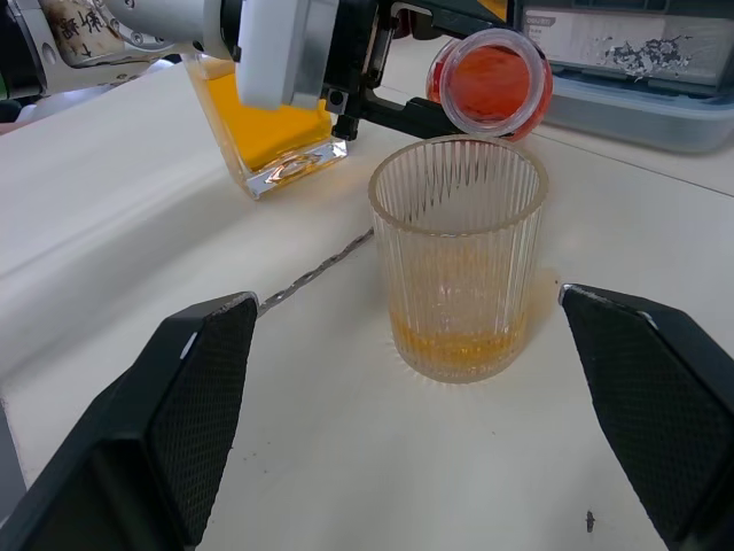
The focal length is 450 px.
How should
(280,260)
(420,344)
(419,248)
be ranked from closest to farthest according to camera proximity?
1. (419,248)
2. (420,344)
3. (280,260)

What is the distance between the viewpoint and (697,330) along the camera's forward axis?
0.231 feet

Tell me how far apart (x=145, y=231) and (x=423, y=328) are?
245mm

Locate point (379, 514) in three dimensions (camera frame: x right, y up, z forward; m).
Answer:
(0.005, -0.096, 0.177)

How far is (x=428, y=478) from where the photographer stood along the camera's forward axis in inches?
7.29

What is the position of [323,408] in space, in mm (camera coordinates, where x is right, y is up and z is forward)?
(-20, -65, 215)

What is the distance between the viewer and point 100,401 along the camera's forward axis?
61 millimetres

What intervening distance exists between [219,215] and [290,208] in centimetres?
5.5

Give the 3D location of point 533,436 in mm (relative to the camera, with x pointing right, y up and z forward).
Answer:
(72, -70, 191)

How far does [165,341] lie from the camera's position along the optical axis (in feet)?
0.227

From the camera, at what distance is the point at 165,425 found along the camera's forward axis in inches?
2.37

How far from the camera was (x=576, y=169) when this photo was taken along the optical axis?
32.1 cm

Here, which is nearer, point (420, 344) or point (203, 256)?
point (420, 344)

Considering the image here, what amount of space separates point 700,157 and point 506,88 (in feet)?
0.642

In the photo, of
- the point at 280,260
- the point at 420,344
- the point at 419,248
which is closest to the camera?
the point at 419,248

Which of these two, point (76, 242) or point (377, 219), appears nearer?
point (377, 219)

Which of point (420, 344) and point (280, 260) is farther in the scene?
point (280, 260)

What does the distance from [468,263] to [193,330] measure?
4.36 inches

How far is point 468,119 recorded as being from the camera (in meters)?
0.212

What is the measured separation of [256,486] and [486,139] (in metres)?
0.177

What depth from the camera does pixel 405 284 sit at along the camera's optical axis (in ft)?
0.605

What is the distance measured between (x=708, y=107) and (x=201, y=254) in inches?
13.73

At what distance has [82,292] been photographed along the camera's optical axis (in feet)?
0.977
